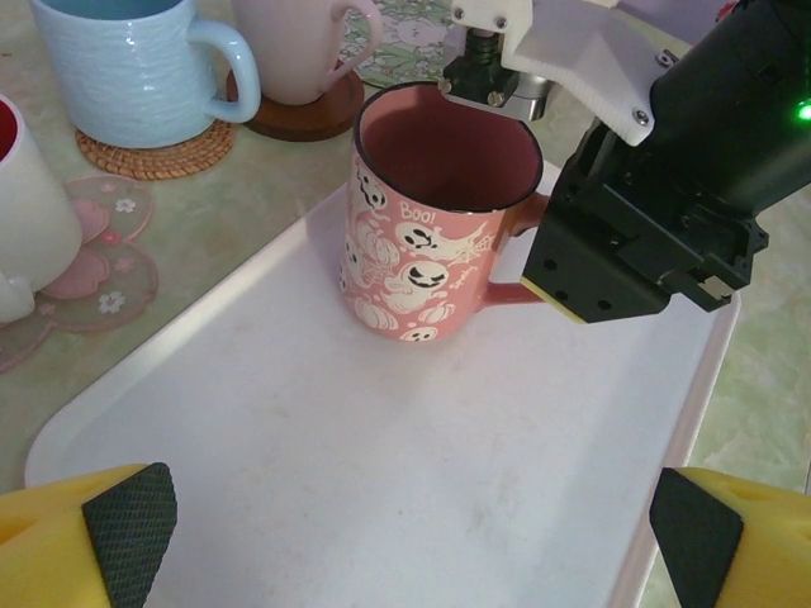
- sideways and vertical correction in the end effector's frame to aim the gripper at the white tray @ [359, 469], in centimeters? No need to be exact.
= left: 3, then down: 12
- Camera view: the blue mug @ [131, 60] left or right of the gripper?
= left
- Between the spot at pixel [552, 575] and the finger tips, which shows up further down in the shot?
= The spot at pixel [552, 575].
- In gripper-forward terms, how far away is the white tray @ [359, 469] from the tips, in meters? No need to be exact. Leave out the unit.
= 0.11
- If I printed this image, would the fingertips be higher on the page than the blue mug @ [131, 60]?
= No.
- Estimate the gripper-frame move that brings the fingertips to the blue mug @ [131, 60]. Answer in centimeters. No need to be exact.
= left: 17, then up: 6, then forward: 25
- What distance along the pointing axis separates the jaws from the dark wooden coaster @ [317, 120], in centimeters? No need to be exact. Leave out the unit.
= 33
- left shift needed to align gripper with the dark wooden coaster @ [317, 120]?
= Yes.
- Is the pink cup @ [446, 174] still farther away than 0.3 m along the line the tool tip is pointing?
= No.
